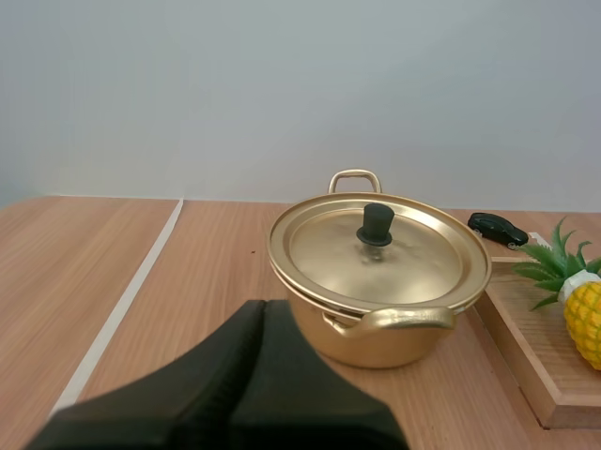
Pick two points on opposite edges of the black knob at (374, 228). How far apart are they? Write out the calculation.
True size ≈ 3.2 cm
Opposite edges: (373, 245), (377, 204)
Apparent size = √((377 − 373)² + (245 − 204)²) = 41 px
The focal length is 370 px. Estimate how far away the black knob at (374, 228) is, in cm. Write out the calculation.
Distance = focal length × true size ÷ apparent size = 370 × 3.2 ÷ 41 = 28.9 cm
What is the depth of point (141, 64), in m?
0.413
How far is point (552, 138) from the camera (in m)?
0.462
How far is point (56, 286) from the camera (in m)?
0.340
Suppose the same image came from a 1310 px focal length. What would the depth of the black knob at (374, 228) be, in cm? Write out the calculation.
Distance = focal length × true size ÷ apparent size = 1310 × 3.2 ÷ 41 = 102.2 cm
